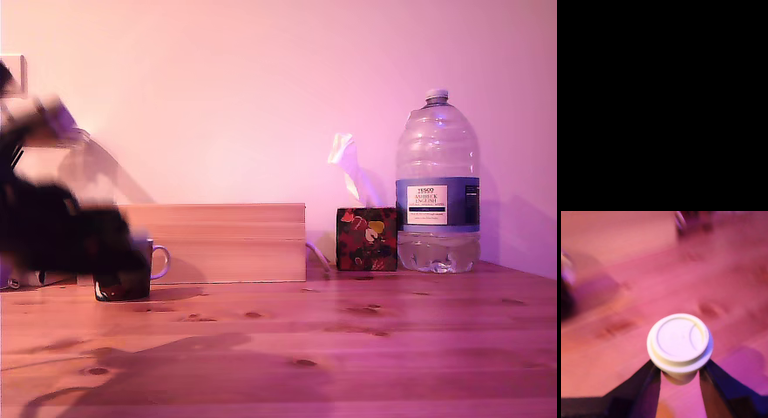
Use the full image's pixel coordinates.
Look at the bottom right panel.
Compared with the spot at pixel (x=709, y=316), the spot at pixel (x=613, y=279) is farther from the lens by 2.8 inches.
Relative to the camera, the spot at pixel (x=584, y=388) sits at a depth of 8.0 inches.
Of the spot at pixel (x=697, y=395) and the spot at pixel (x=620, y=221), the one with the larger depth is the spot at pixel (x=620, y=221).
The camera sees the spot at pixel (x=653, y=288) at a depth of 12.4 inches.
The spot at pixel (x=566, y=236) is at a depth of 14.0 inches.
Measured point to point, the spot at pixel (x=584, y=388) and the spot at pixel (x=566, y=236) are 11.1 inches apart.
Taking depth into account, the spot at pixel (x=613, y=279) and the spot at pixel (x=653, y=288) are 3.0 inches apart.
